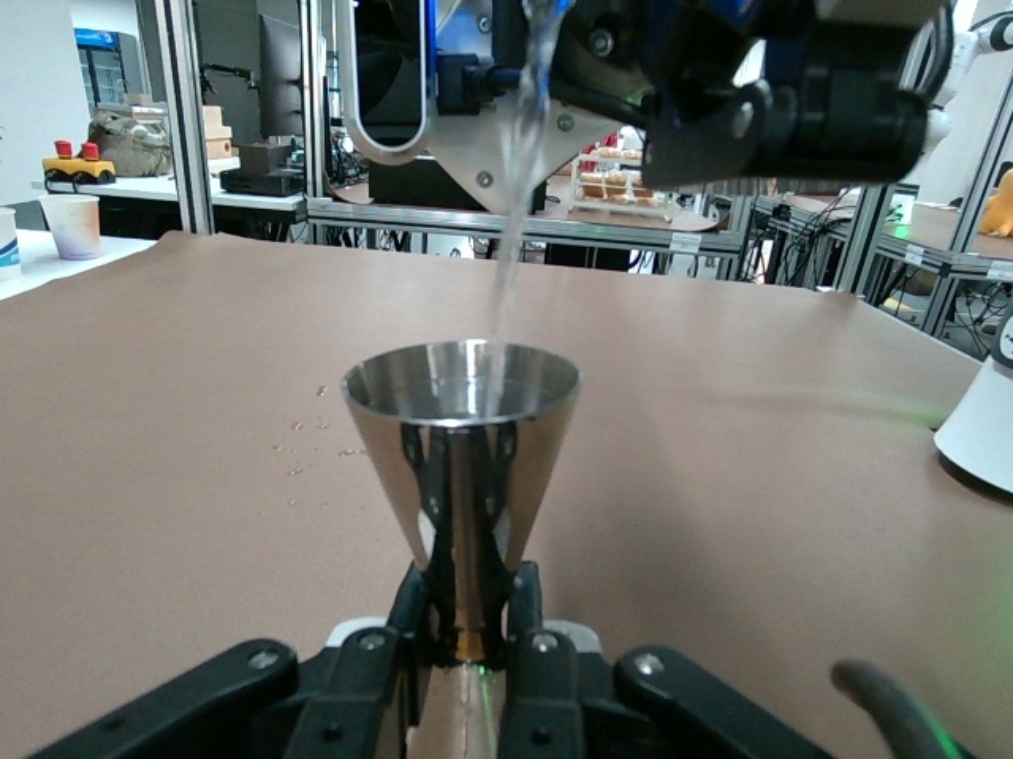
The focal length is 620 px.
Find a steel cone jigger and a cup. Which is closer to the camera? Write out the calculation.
Steel cone jigger: at (462, 470), depth ≈ 10.3 cm
Cup: at (72, 214), depth ≈ 89.6 cm
Depths: 10.3 < 89.6
Answer: steel cone jigger
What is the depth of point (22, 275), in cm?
82.3
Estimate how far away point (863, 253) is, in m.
1.05
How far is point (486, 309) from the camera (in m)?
0.82
